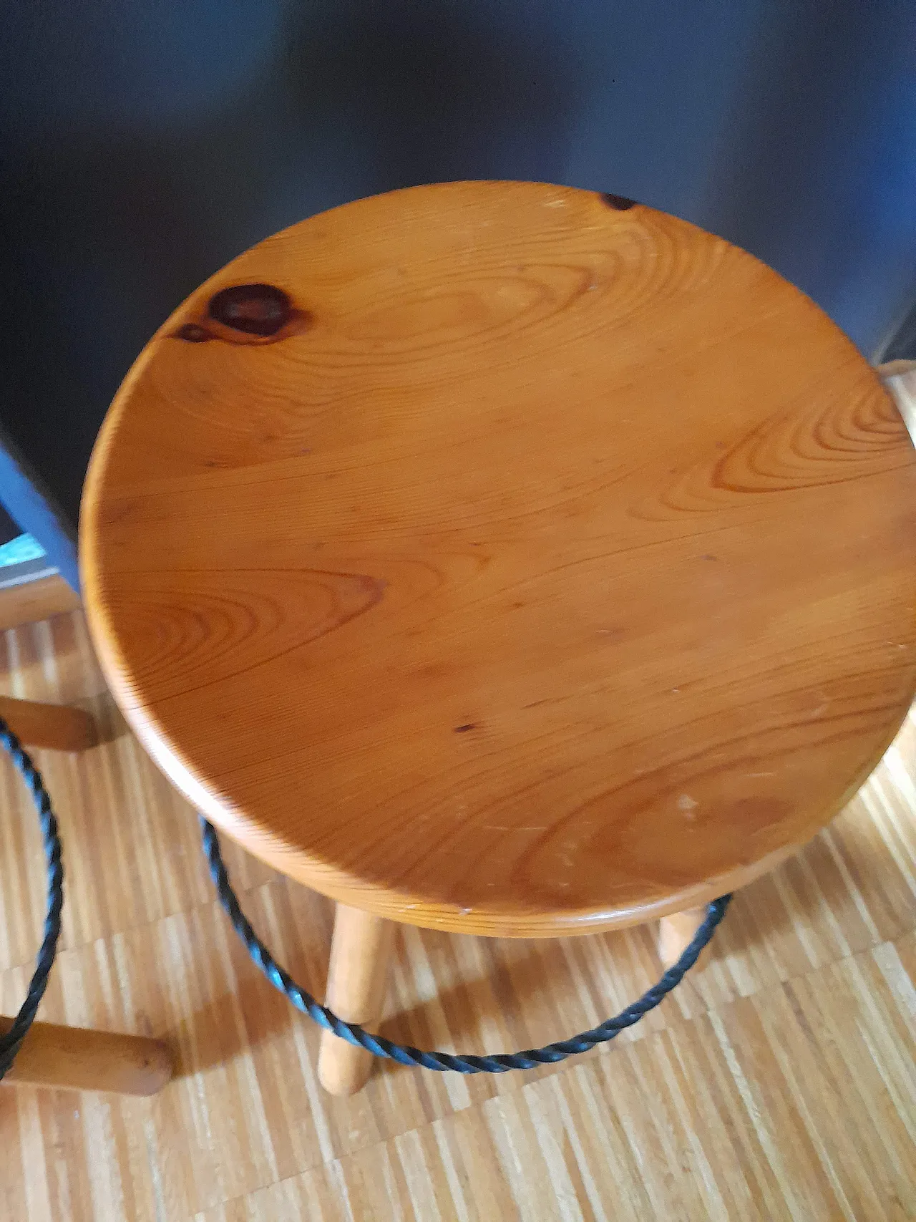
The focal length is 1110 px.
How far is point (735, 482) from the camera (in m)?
0.517
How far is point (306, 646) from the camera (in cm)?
47.6
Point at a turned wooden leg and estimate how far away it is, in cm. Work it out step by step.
Location: (354, 995)
Opposite edges: (340, 1092), (366, 914)
Span in the image = √((366 - 340)² + (1092 - 914)²) = 180 px
Actual span ≈ 11.0 cm
Distance from the camera = focal length · actual span / span in the image = 1110 · 11.0 / 180 = 67.8 cm
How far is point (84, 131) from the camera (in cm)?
63.3
